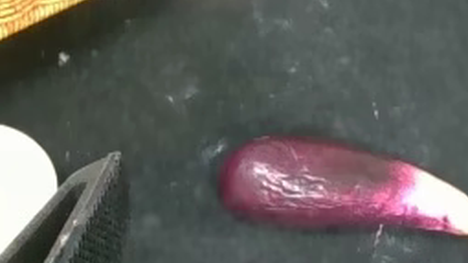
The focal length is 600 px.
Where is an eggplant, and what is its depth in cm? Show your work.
Position in the image: (309, 184)
Edge pixels: (357, 226), (361, 151)
Apparent span = sqrt((361 - 357)^2 + (226 - 151)^2) = 75 px
Physical span: about 3.9 cm
Distance = focal length * physical span / apparent span = 600 * 3.9 / 75 = 31.2 cm
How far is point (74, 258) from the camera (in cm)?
9.0
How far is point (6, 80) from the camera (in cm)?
28.5
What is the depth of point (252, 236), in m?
0.311
